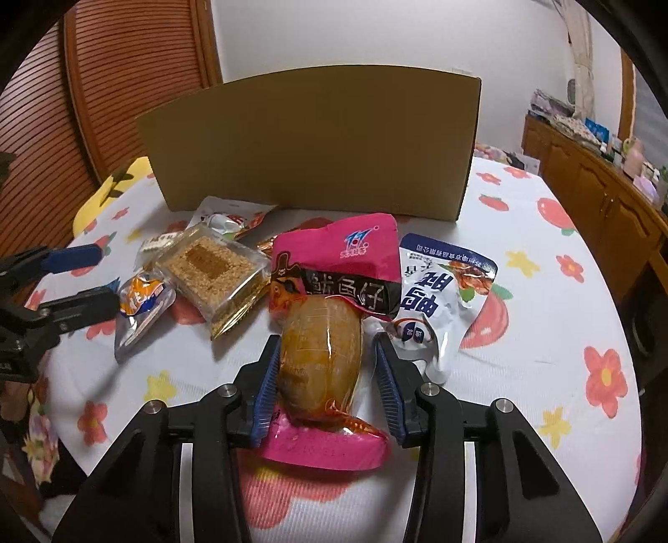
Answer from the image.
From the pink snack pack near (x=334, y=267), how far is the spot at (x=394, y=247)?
2.7 centimeters
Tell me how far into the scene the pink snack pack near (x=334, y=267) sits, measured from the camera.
11.3 centimeters
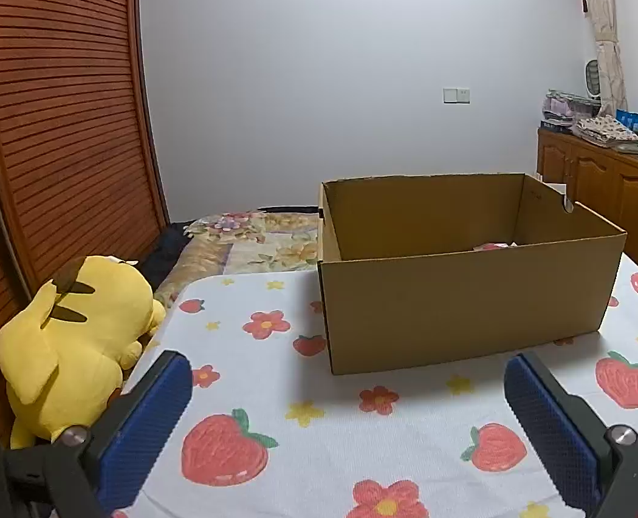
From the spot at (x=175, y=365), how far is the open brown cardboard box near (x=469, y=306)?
26.6 centimeters
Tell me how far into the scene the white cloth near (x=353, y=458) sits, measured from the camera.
25.6 centimeters
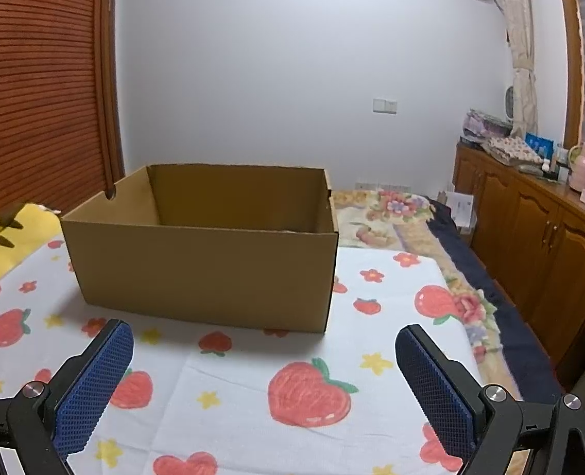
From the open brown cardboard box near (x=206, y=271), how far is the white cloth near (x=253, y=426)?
15.4 centimeters
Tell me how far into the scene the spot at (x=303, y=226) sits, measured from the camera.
52.5 centimeters
